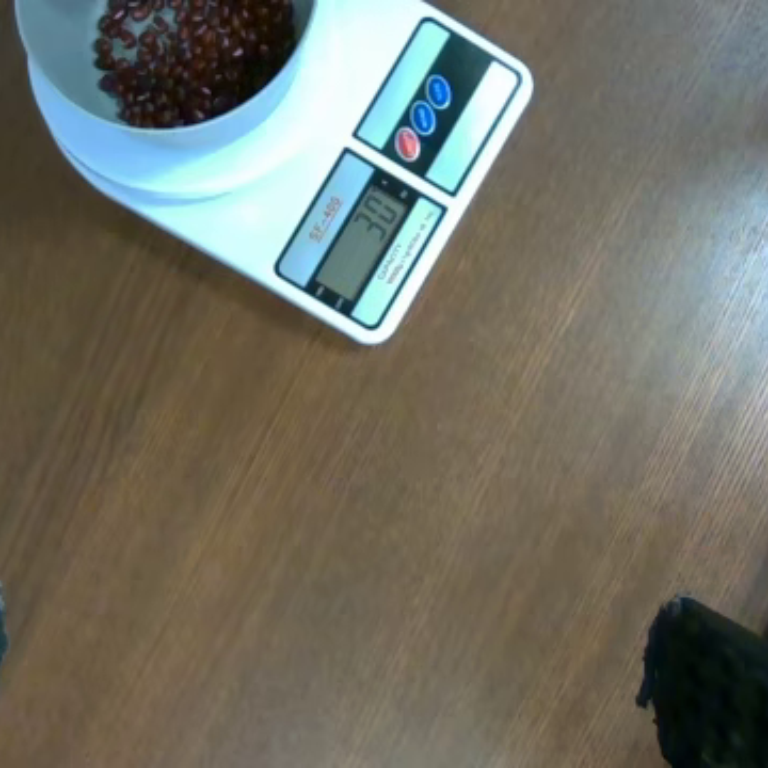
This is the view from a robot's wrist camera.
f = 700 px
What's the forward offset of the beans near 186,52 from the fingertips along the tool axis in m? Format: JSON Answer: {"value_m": 0.259}
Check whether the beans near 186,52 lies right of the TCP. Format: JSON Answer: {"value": false}
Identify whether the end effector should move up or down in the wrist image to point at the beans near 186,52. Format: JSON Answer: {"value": "up"}
